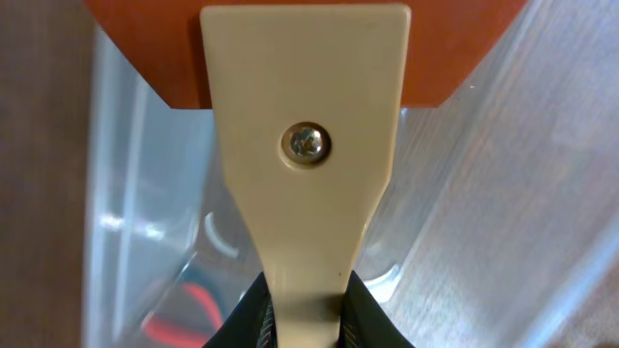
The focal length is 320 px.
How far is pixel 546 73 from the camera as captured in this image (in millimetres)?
188

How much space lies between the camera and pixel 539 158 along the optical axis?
8.12 inches

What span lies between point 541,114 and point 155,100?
0.808ft

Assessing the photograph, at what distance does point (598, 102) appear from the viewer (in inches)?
7.60

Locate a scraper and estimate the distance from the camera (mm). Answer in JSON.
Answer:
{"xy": [305, 87], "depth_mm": 53}

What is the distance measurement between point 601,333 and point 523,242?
0.386 ft

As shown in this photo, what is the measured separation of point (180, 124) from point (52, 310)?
0.691 feet

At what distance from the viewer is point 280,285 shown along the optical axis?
0.246ft

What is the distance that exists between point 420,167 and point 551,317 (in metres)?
0.175

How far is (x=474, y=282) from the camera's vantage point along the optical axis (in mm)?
242

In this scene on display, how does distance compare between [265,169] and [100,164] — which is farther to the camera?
[100,164]

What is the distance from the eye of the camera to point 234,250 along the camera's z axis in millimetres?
239

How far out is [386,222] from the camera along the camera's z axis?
0.227m

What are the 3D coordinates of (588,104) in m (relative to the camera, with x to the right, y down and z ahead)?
(0.173, -0.044, 0.194)

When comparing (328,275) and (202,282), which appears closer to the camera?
(328,275)

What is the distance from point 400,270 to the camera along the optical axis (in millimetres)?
240

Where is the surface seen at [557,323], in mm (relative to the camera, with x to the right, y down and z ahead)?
(201, 121, 253)

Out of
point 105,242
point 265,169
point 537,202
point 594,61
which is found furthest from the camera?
point 105,242
